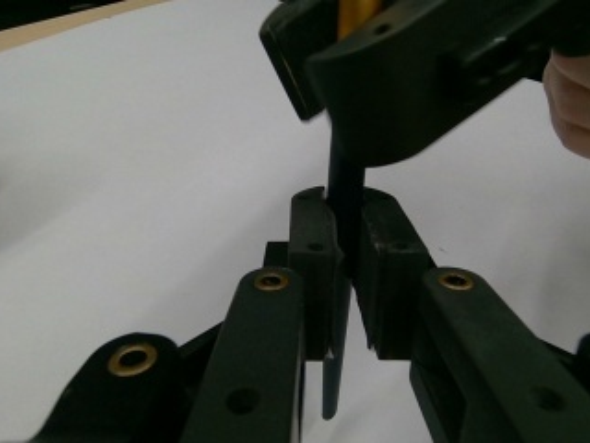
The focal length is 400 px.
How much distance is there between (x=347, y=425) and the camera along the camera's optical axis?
0.497 ft

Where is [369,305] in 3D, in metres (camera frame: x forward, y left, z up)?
(0.088, -0.017, -0.019)

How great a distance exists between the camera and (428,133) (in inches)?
2.81

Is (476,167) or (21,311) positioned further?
(476,167)

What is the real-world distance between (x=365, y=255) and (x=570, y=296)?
0.17 m

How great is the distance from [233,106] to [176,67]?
8.0 centimetres

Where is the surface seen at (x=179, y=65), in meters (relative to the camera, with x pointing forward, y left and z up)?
(0.351, 0.100, 0.135)

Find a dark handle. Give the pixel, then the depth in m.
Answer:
(345, 194), 0.094 m

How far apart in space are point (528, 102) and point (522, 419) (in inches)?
15.38

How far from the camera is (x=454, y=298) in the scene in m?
0.07

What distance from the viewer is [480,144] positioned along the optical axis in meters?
0.30

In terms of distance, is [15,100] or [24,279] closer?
[24,279]

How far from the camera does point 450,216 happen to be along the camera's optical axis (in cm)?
24.0

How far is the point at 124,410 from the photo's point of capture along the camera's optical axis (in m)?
0.05

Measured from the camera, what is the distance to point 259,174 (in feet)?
0.83

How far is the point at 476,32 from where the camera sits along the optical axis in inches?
2.60
